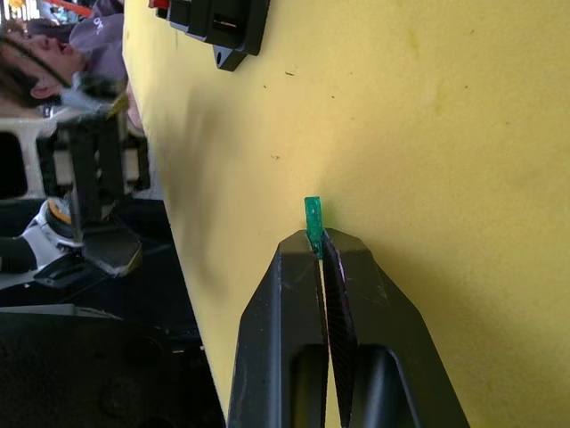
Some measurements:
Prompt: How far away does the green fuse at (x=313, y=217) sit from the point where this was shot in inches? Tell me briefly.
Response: Roughly 4.1in from the viewpoint.

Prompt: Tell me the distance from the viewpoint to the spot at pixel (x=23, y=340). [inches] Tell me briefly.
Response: The camera is 9.2in from the spot at pixel (x=23, y=340).

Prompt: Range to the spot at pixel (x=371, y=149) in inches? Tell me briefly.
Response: Somewhere near 3.5in.

